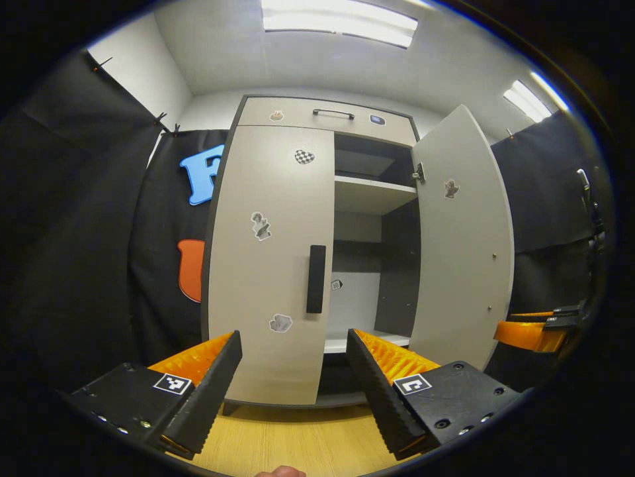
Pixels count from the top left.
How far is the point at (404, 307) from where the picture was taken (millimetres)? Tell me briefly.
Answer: 540 millimeters, roughly.
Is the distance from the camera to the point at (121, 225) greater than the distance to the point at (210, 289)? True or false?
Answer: true
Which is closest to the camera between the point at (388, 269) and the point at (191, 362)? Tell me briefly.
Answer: The point at (191, 362) is closest.
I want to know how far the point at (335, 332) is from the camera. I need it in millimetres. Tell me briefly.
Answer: 666 millimeters from the camera.
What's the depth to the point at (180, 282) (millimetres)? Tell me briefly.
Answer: The camera is 742 millimeters from the point at (180, 282).
